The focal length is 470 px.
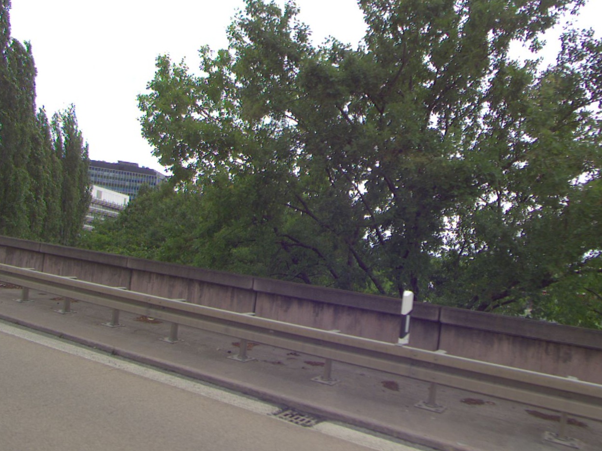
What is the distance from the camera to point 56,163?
48.3 metres

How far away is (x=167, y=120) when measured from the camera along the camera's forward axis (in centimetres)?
1305

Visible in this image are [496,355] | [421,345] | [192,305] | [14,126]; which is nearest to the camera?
[496,355]

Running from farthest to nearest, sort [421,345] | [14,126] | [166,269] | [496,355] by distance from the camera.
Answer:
[14,126] → [166,269] → [421,345] → [496,355]

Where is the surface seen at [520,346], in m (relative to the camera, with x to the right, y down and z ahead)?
(2.68, 1.42, 5.50)

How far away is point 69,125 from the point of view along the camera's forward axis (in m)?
57.7

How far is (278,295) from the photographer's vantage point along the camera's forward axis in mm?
7355

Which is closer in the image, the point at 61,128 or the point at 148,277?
the point at 148,277

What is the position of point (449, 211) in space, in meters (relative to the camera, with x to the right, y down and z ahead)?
(2.34, -0.21, 7.31)

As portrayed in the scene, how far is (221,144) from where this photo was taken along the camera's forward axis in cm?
1035

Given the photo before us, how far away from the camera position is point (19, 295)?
33.0 feet

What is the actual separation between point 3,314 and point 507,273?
27.1 ft

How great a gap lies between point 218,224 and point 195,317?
306 centimetres

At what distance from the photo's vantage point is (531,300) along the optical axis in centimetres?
640

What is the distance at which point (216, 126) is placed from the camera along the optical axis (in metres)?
10.1

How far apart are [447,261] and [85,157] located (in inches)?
2590

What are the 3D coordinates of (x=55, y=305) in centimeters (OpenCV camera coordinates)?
(-457, 147, 925)

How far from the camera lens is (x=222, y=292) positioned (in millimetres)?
8006

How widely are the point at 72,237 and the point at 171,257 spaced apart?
175 feet

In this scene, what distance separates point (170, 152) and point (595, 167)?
9.27 metres

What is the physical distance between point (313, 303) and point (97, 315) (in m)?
4.17

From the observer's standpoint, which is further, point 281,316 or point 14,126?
point 14,126

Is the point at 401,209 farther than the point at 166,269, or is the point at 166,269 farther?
the point at 166,269
